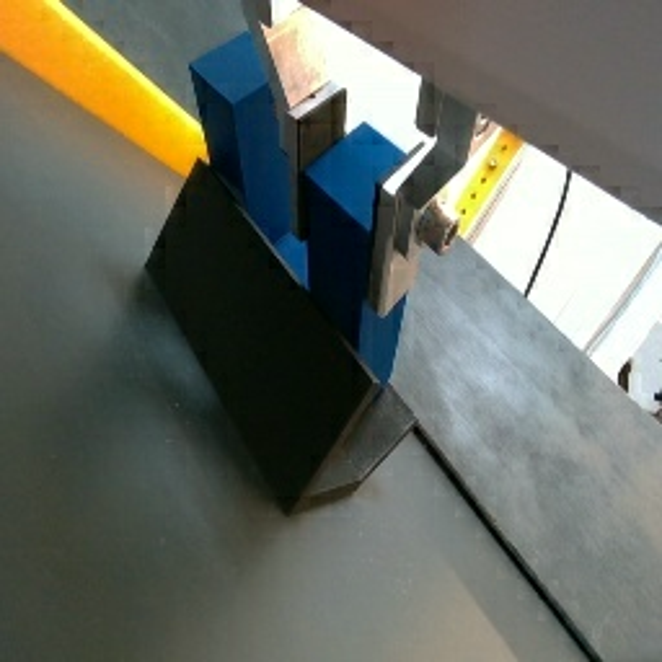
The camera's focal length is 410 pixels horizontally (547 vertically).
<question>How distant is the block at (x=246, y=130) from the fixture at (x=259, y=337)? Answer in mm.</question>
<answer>approximately 63 millimeters</answer>
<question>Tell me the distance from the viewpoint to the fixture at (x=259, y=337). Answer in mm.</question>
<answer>approximately 159 millimeters</answer>
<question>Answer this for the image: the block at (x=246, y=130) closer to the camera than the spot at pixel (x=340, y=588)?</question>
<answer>no</answer>
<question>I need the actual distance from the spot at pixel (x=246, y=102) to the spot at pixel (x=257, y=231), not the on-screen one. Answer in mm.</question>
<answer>approximately 37 millimeters</answer>
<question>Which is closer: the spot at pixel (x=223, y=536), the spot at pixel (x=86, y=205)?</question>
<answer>the spot at pixel (x=223, y=536)</answer>
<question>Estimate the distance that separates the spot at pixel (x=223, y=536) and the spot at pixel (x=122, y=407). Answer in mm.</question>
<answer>approximately 42 millimeters</answer>
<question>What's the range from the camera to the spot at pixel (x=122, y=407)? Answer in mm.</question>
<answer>approximately 122 millimeters</answer>
